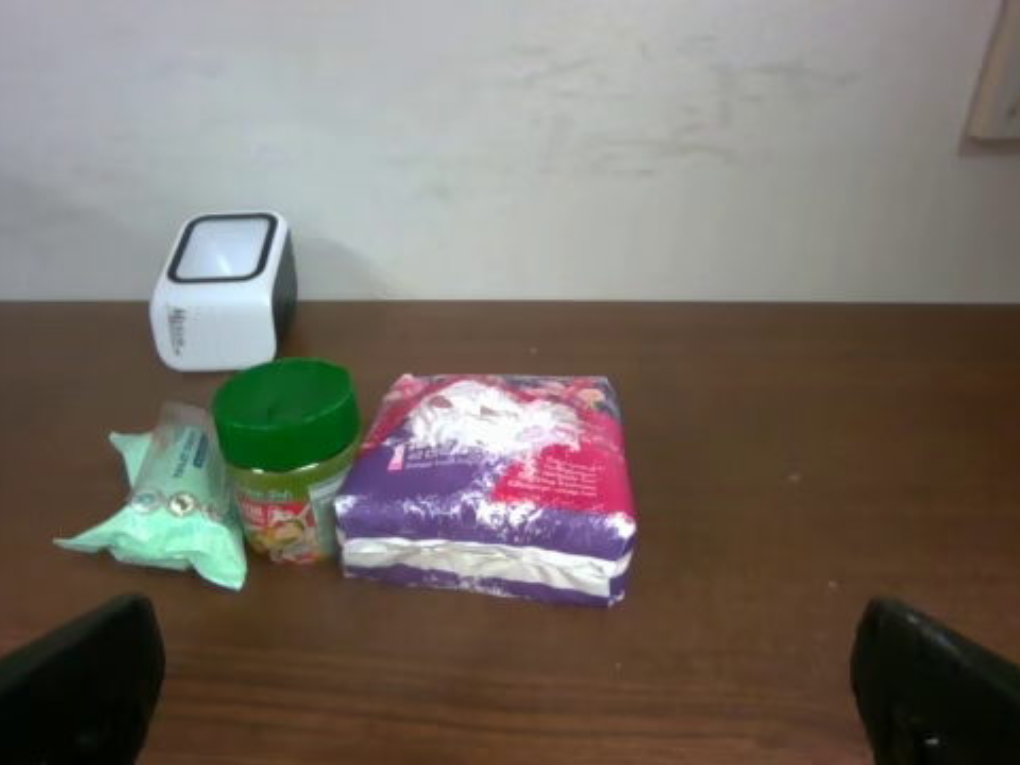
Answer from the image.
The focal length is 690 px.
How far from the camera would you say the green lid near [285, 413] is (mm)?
309 mm
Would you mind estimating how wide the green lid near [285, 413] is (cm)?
6.0 cm
